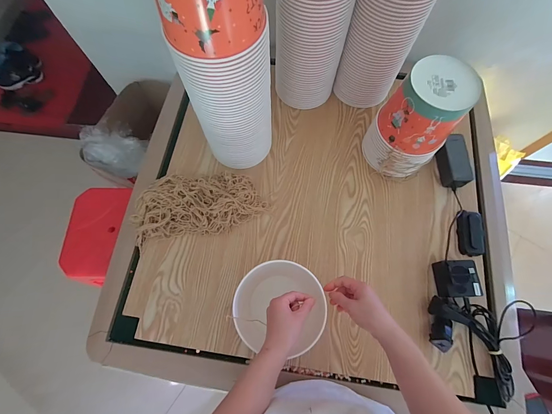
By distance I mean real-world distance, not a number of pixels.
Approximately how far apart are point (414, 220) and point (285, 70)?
0.499 meters

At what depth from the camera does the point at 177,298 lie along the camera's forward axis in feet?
1.984

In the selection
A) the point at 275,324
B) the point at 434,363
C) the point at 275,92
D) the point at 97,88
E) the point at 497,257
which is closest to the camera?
the point at 275,324

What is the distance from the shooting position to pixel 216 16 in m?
0.370

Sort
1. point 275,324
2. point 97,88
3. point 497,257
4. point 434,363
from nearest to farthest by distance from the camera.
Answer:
point 275,324, point 434,363, point 497,257, point 97,88

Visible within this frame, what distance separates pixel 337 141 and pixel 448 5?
1.140 meters

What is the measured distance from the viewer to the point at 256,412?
37.4cm

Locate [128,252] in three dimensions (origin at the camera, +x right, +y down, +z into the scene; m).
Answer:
(-0.350, 0.108, 0.637)

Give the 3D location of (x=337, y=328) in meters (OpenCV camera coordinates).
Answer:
(0.134, 0.264, 0.583)

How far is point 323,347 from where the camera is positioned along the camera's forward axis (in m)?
0.571

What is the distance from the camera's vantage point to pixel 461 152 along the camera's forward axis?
0.664 meters

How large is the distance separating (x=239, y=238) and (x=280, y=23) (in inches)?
19.48

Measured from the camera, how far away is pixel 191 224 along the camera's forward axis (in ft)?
2.075

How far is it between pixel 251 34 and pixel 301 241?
428 millimetres

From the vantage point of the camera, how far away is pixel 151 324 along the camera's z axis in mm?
587

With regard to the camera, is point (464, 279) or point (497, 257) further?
point (497, 257)

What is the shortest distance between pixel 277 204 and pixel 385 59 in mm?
424

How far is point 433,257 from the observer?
629 millimetres

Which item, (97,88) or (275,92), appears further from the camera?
(97,88)

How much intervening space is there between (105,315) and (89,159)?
1.934ft

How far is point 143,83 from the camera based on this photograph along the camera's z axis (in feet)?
3.564

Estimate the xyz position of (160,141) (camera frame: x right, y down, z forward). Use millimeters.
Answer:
(-321, -182, 746)

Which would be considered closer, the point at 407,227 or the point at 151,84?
the point at 407,227
